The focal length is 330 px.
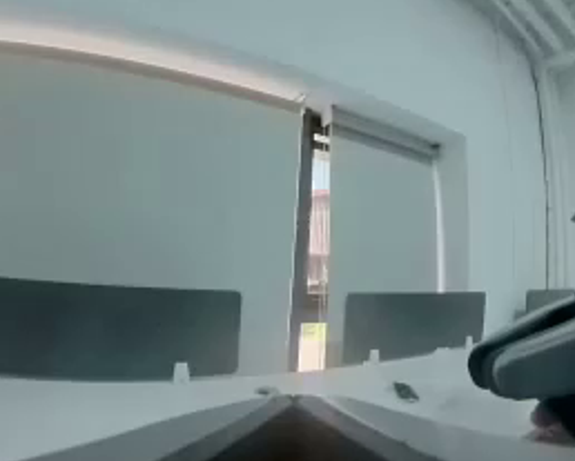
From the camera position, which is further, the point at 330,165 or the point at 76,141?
the point at 330,165

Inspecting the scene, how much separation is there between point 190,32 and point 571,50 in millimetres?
2732

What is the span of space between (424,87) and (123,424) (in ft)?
5.511

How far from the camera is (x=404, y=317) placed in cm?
114.4

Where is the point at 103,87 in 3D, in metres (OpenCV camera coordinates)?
(-0.589, -0.458, 0.967)

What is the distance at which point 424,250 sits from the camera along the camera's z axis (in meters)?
1.558

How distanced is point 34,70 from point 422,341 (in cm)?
162.6

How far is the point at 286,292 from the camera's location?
1172 mm

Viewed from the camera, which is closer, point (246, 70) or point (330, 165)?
point (246, 70)

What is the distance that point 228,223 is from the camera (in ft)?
3.631

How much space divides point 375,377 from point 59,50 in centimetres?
150.1

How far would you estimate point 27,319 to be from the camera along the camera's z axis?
26.75 inches

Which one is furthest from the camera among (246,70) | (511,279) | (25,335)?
(511,279)

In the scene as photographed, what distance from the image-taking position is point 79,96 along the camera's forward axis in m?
0.929

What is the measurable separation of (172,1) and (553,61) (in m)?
2.701

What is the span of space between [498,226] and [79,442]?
1917 mm

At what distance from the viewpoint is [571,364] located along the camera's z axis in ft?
0.337

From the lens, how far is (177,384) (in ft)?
2.672

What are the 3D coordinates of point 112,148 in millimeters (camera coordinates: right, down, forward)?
(-539, -255, 965)

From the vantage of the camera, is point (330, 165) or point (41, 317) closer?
point (41, 317)

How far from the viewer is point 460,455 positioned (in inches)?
2.52

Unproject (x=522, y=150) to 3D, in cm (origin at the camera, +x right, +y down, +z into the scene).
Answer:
(149.5, -52.5, 185.1)

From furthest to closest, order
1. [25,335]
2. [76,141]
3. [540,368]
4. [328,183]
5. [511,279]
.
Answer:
1. [511,279]
2. [328,183]
3. [76,141]
4. [25,335]
5. [540,368]
